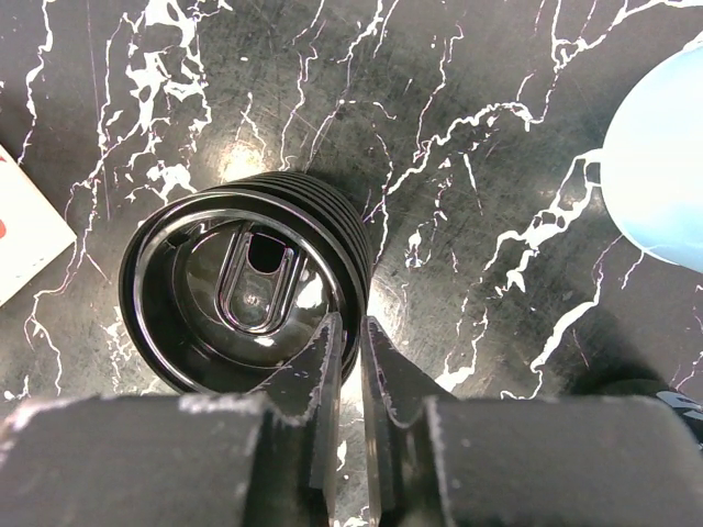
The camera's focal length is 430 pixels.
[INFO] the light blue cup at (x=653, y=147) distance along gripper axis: 0.065 metres
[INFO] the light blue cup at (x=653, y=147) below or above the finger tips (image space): Above
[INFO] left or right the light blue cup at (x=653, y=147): Right
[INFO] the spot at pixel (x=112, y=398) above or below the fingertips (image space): Below
